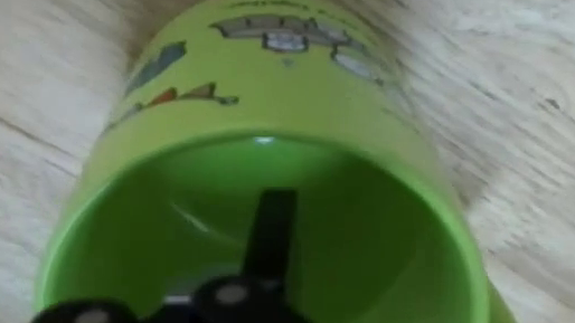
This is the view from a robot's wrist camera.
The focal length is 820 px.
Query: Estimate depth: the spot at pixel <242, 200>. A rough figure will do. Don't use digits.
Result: Twenty-five centimetres
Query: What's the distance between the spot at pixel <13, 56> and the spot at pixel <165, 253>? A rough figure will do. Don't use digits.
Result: Seven centimetres
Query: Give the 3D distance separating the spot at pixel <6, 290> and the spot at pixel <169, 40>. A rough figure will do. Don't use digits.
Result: Eleven centimetres
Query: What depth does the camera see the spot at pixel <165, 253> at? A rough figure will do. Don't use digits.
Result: Twenty-three centimetres
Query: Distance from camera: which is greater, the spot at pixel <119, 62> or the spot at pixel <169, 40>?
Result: The spot at pixel <119, 62>
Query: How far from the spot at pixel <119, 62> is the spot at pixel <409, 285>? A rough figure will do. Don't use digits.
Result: Ten centimetres
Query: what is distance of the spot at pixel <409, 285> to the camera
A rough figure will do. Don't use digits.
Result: Twenty centimetres
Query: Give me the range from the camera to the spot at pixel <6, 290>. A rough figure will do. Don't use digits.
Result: Twenty-seven centimetres
